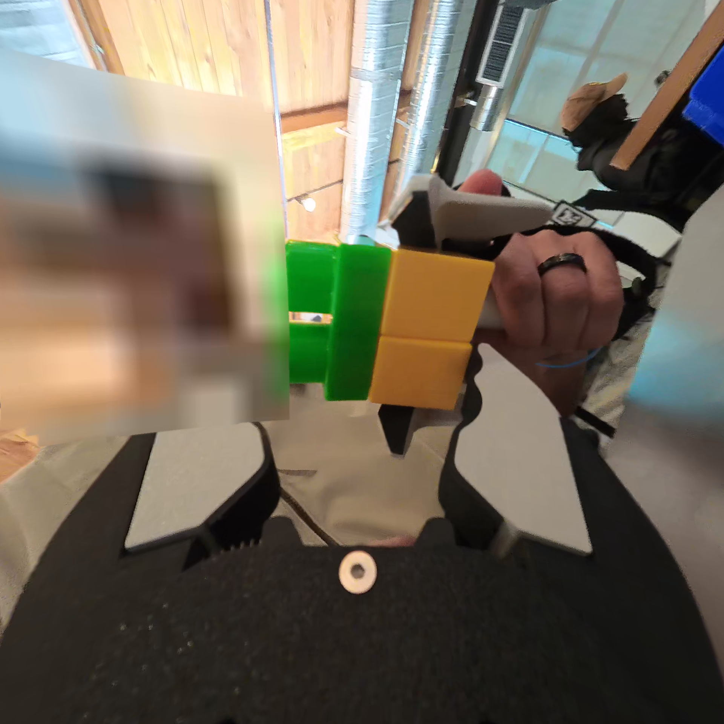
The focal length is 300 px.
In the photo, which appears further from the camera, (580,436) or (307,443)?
(307,443)

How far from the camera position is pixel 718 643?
0.285ft

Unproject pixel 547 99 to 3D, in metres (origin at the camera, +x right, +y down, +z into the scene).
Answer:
(2.390, -3.375, 3.909)

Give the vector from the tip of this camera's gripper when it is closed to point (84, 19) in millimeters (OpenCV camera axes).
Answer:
(-1277, -1565, 1254)

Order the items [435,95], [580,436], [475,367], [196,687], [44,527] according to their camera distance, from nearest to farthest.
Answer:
[196,687]
[580,436]
[475,367]
[44,527]
[435,95]

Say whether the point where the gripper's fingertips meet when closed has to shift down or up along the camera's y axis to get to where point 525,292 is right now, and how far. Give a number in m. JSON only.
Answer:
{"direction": "up", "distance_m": 0.026}

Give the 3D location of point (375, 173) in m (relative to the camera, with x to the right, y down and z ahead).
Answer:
(0.133, -1.876, 3.025)

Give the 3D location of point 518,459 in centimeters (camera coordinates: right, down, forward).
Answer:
(3.8, 2.3, 7.3)

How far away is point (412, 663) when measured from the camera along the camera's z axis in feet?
0.13

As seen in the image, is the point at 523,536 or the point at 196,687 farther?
the point at 523,536

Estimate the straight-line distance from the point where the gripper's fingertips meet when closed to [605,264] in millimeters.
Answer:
135

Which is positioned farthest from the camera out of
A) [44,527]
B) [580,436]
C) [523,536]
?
[44,527]

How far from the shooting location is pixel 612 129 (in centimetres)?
167.5

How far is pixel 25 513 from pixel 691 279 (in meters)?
0.65

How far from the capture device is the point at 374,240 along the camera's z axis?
367.5 cm

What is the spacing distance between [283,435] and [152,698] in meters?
0.31

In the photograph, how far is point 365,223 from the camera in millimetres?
3406

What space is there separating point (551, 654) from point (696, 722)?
1.8 cm

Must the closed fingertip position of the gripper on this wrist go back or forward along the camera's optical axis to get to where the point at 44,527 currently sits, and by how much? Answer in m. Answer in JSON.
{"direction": "forward", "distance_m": 0.107}

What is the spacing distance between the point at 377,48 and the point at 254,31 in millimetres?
881

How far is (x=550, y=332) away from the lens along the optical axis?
16.4cm

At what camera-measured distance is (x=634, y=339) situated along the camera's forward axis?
9.325 ft

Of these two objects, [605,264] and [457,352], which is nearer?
[457,352]

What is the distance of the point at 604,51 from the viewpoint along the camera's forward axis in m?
3.39

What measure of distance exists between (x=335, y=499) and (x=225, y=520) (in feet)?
0.76

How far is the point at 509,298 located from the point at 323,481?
22.6 centimetres

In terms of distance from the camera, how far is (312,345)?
109mm
